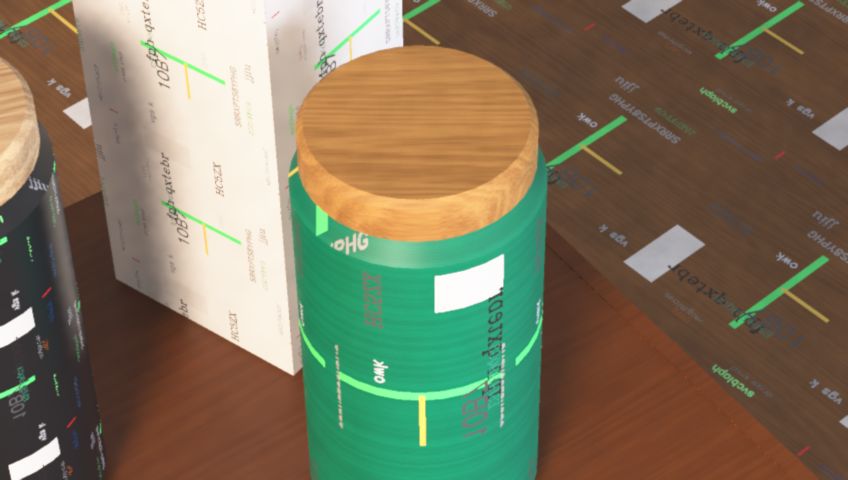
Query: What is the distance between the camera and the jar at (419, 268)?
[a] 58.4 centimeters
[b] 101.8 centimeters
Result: a
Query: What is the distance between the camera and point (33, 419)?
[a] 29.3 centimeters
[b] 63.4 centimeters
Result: b
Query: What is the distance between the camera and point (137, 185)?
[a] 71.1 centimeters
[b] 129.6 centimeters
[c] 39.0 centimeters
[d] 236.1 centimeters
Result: a
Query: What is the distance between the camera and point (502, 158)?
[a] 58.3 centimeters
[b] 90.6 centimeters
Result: a
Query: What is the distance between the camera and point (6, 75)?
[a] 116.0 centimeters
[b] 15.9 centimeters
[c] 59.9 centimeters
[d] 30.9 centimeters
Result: c
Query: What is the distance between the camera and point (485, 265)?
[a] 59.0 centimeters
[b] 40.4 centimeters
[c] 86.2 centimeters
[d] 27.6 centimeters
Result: a
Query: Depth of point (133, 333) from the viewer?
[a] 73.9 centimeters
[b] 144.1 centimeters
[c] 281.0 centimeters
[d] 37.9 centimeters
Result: a
